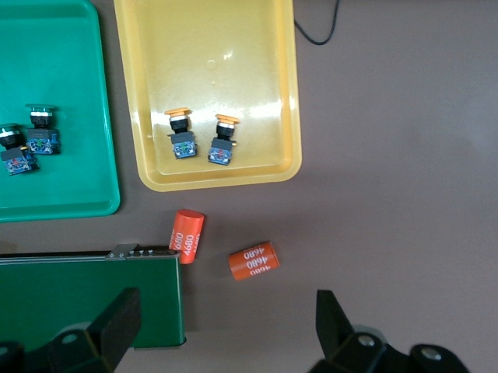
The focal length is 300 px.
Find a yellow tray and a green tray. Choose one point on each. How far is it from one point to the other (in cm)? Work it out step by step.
Yellow tray: at (211, 47), depth: about 48.3 cm
Green tray: at (54, 47), depth: about 47.5 cm
Gap in the image plane: about 24.8 cm
Depth gap = 48.3 - 47.5 = 0.8 cm
Total distance = sqrt(gap in the image plane^2 + depth gap^2) = sqrt(24.8^2 + 0.8^2) = 24.8 cm
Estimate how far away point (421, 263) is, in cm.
56.0
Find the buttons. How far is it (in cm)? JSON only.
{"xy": [180, 134], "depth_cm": 47.7}
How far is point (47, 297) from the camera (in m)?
0.463
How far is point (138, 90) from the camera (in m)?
0.471
